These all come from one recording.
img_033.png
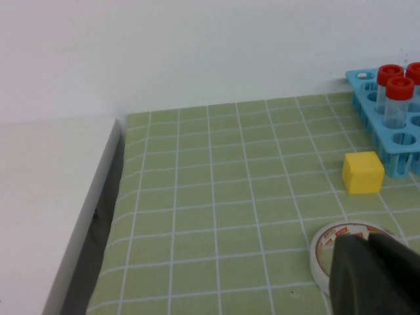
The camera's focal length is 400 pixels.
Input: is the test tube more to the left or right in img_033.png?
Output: right
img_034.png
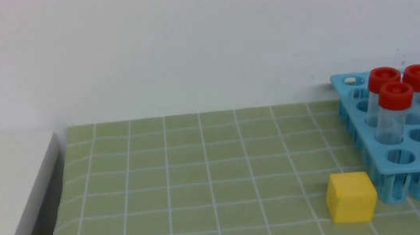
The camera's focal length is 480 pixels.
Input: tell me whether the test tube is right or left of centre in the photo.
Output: right
